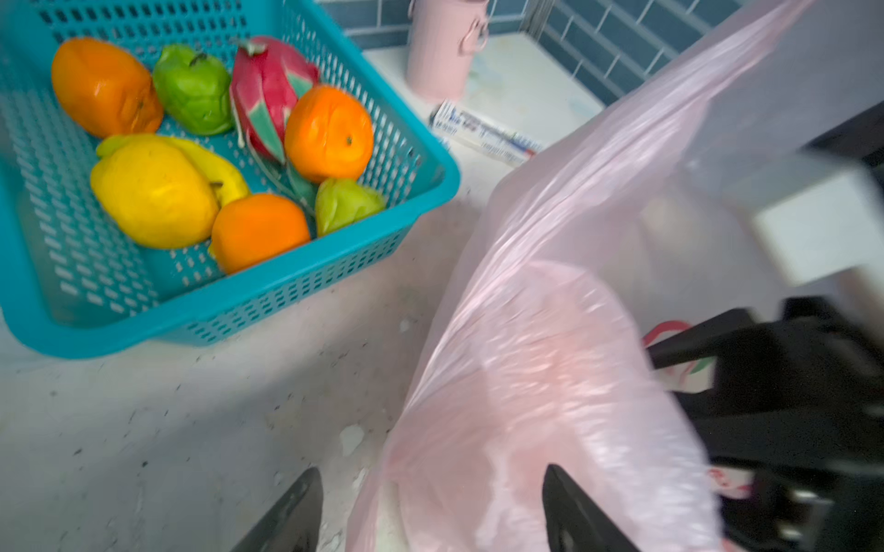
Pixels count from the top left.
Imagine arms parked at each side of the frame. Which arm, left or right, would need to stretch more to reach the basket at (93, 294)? right
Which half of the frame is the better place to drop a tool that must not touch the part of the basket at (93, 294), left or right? right
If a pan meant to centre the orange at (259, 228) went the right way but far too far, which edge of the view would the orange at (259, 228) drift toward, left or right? right
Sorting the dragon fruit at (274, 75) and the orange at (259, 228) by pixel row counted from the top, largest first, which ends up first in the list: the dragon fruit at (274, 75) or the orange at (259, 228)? the orange
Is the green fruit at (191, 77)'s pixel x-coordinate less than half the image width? yes
